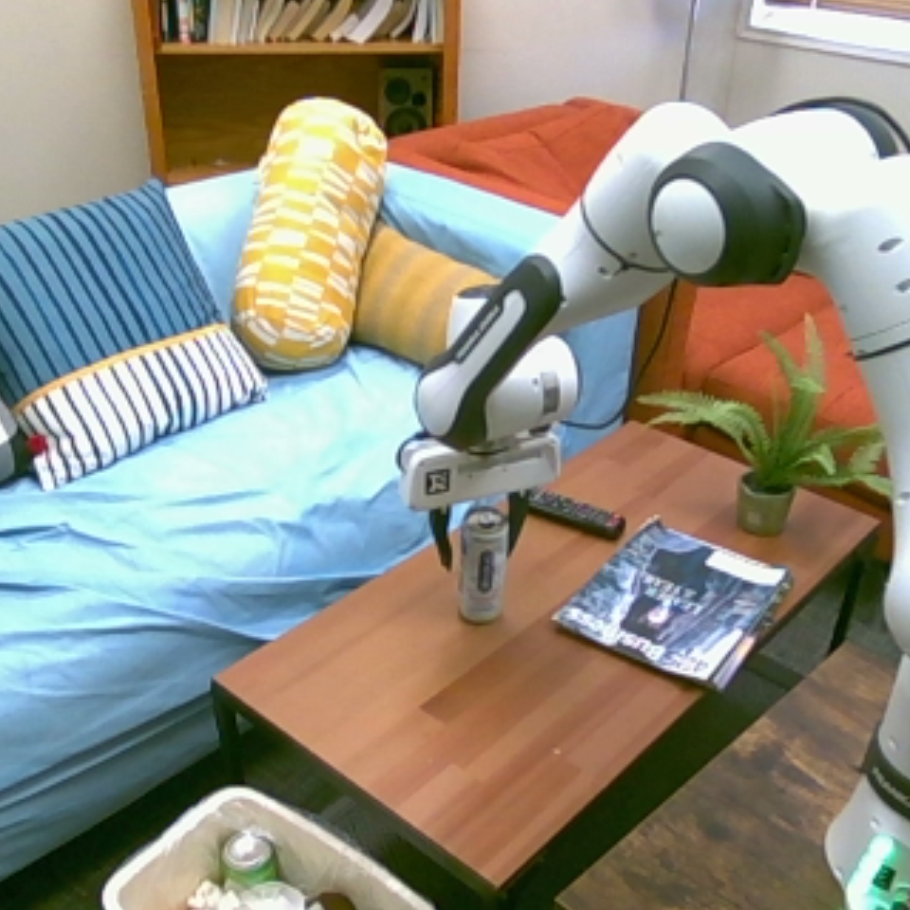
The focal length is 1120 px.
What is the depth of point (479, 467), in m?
1.315
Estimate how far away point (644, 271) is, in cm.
95.8
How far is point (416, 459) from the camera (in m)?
1.275
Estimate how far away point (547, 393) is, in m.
1.153
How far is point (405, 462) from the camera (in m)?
1.286
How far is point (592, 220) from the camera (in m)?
0.959
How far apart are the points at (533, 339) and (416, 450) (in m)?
0.295
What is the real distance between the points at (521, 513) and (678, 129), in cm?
58.2
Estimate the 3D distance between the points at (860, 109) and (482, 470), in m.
0.589
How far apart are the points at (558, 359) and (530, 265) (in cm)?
18.0
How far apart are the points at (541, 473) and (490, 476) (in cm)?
6.9
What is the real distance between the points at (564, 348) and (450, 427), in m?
0.157
